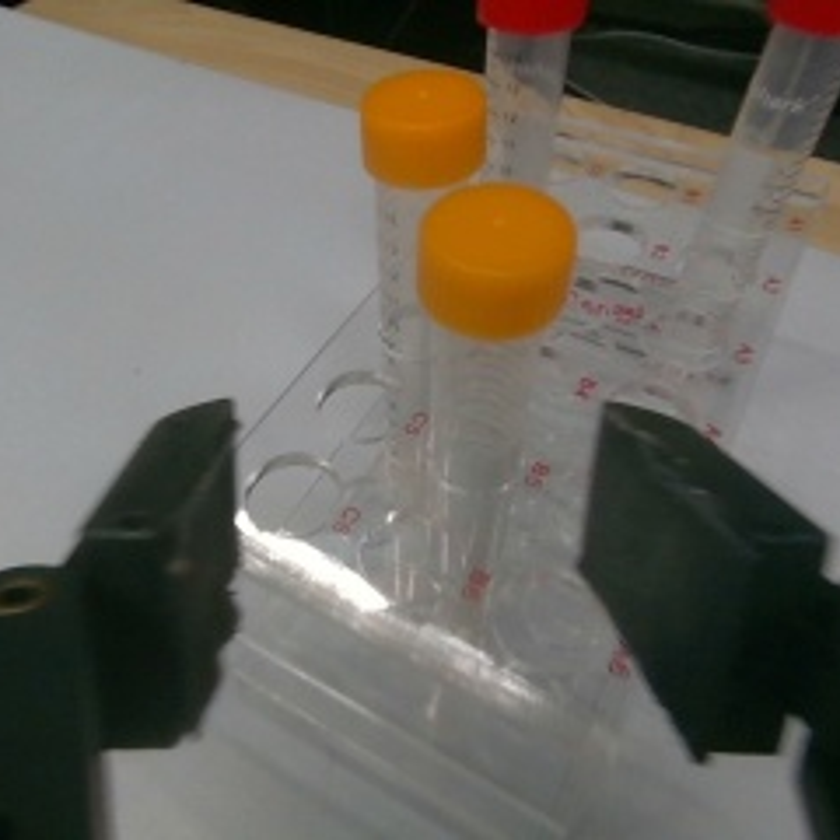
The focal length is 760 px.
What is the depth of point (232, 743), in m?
0.177
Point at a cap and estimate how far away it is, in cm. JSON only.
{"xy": [495, 250], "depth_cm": 9.6}
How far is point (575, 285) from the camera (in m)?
0.169
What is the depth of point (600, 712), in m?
0.106
